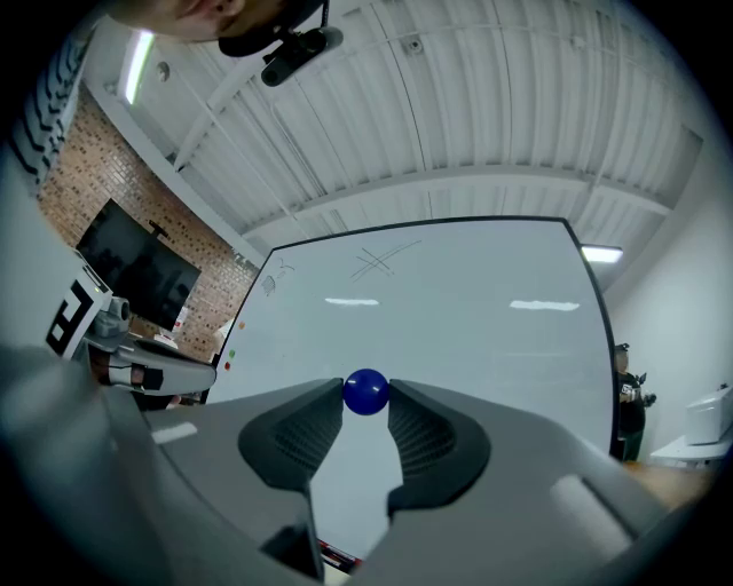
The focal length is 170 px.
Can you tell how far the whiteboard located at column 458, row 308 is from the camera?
0.34 m.
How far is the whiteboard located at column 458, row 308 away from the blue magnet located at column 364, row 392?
0.31 m.
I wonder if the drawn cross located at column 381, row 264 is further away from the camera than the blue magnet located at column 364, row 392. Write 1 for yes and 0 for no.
1
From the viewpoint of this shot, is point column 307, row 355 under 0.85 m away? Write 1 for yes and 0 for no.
1
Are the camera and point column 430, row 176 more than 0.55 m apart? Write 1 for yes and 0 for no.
1
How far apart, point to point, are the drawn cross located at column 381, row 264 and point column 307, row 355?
0.31 m.
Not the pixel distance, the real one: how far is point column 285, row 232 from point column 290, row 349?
1.91 m.
